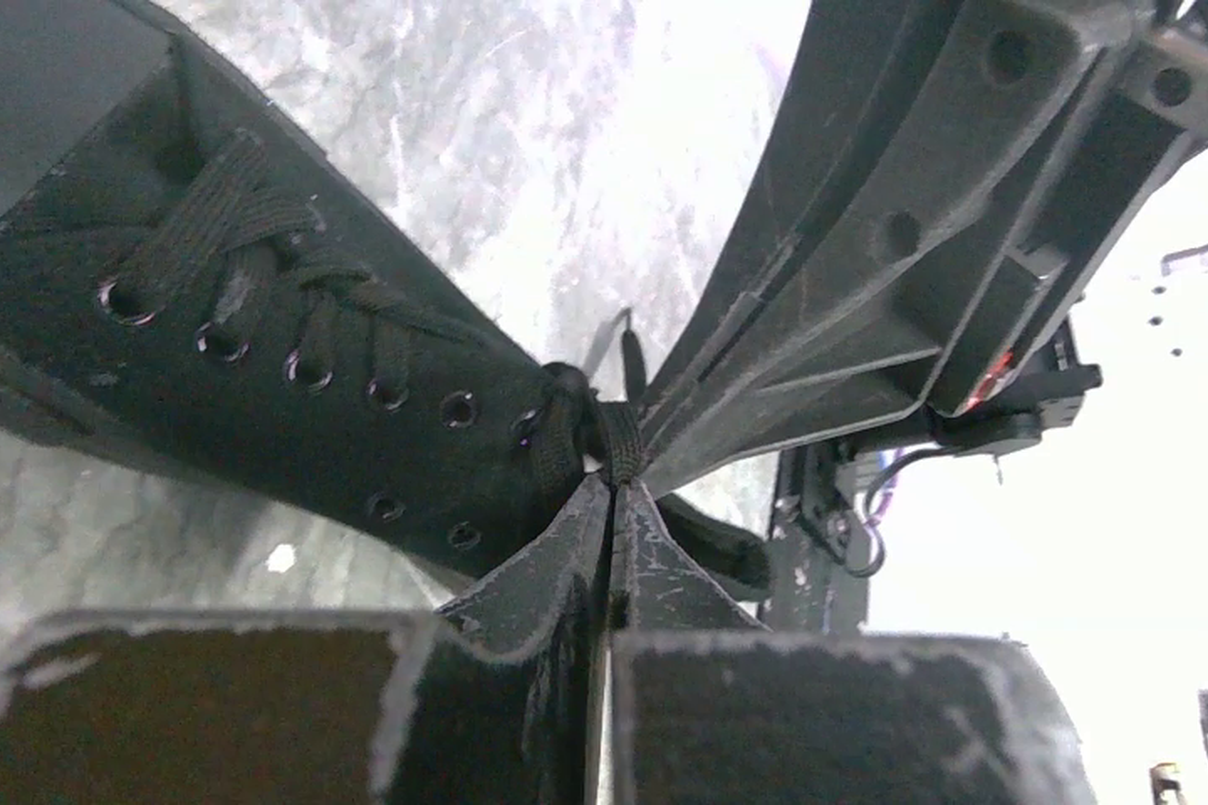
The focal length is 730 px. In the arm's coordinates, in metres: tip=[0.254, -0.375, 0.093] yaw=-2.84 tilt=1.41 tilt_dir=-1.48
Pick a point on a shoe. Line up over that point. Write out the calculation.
Shoe: pixel (205, 326)
Spot straight below the gripper: (496, 518)
Error right in the image ≈ -0.070 m
Error up in the image ≈ 0.022 m
Image right, in the arm's axes = (cos(yaw), sin(yaw)) = (cos(-2.84), sin(-2.84)) = (-0.955, -0.297)
Image up, in the arm's axes = (-sin(yaw), cos(yaw)) = (0.297, -0.955)
Move = error right × image right + error up × image up = -0.070 × (-0.955, -0.297) + 0.022 × (0.297, -0.955) = (0.073, 0.000) m
Goal = tip + move = (0.254, -0.375) + (0.073, 0.000) = (0.327, -0.375) m
Distance to move = √(0.073² + 0.000²) = 0.073 m
Lined up already (within 0.02 m)? 0.073 ≥ 0.02, so no
